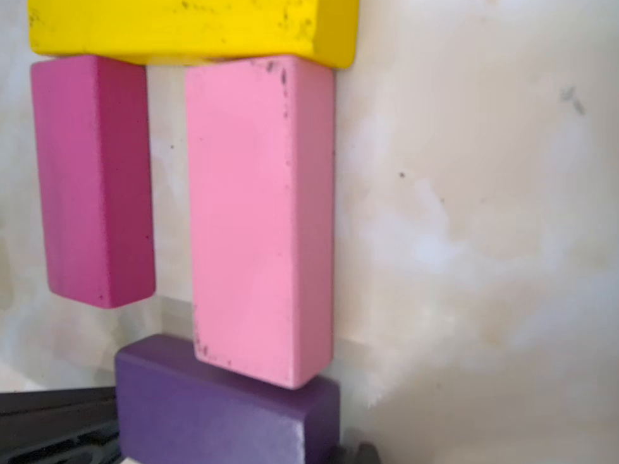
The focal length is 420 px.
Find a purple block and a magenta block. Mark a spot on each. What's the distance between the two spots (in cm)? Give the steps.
Purple block: at (241, 437), depth ≈ 8.9 cm
Magenta block: at (90, 92), depth ≈ 10.5 cm
Gap across the image ≈ 8.4 cm
Depth gap = 10.5 − 8.9 = 1.6 cm
Straight-line distance = √(gap across the image² + depth gap²) = √(8.4² + 1.6²) = 8.6 cm
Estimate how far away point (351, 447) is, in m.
0.100
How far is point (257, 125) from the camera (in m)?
0.081
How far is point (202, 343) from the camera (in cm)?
9.3
